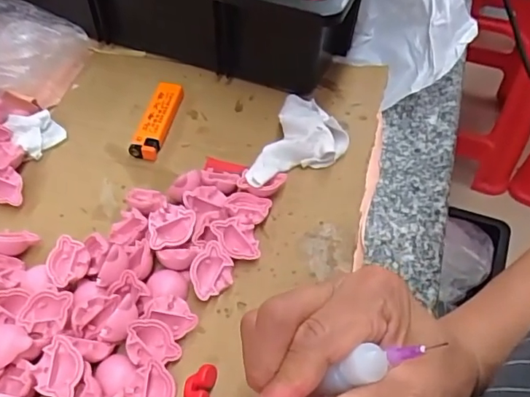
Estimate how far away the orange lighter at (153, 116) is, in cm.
41.9
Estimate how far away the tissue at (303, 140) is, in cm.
39.1
